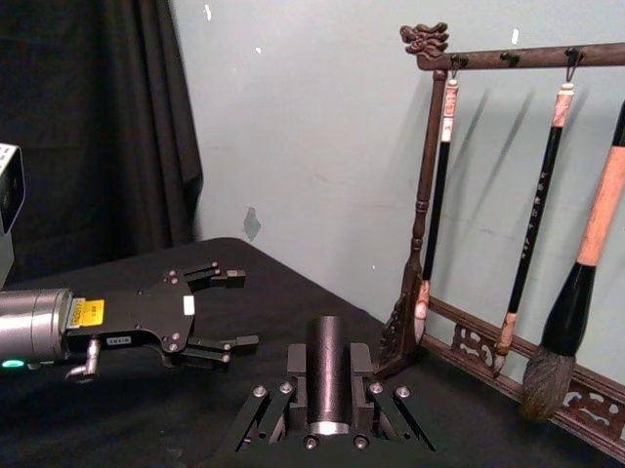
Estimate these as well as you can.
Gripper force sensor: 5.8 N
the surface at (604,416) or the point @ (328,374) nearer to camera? The point @ (328,374).
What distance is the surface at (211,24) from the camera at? Around 29.4 inches.
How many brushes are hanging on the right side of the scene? Three
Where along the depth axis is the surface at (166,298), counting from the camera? Around 12.7 inches.
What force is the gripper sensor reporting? 5.8 N
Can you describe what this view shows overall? A dark table stands against a pale wall, with a black curtain on the left. Brushes hang from a carved wooden rack on the right, and a second robot gripper reaches in from the left. The camera's own gripper is at the bottom, with a dark cylinder between its fingers.
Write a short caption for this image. Robot grippers near a carved brush rack
